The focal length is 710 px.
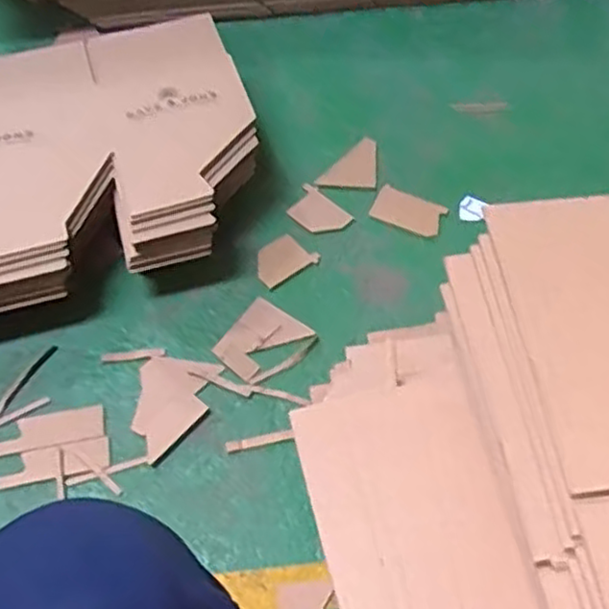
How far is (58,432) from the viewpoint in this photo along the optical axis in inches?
32.49

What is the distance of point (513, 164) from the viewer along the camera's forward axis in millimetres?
1133

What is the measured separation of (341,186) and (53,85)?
0.442 m

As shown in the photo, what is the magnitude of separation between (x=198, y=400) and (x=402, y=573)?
0.491 meters

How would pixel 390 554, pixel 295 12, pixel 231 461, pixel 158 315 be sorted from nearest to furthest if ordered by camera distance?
pixel 390 554, pixel 231 461, pixel 158 315, pixel 295 12

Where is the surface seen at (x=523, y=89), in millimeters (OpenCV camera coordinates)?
(398, -390, 1265)

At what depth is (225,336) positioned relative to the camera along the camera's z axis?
906mm

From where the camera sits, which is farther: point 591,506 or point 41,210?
point 41,210

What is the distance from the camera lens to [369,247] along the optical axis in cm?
98.0

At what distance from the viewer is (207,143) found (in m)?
0.931

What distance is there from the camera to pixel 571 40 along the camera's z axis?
1.339m

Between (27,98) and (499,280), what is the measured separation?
81.9 cm

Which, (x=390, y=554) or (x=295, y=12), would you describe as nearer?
(x=390, y=554)

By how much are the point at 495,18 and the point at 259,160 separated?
66.7 centimetres

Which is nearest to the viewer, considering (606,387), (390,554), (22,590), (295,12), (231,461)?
(22,590)

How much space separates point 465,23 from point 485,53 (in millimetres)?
94

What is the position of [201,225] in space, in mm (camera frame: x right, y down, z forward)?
(-129, -99, 886)

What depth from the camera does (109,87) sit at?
1076mm

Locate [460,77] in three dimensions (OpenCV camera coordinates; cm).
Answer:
(28.5, -41.5, 127.5)

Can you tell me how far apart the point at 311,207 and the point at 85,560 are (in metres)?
0.745

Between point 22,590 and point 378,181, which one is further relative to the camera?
point 378,181

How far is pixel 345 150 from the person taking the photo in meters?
1.115

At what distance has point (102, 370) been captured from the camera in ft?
2.849
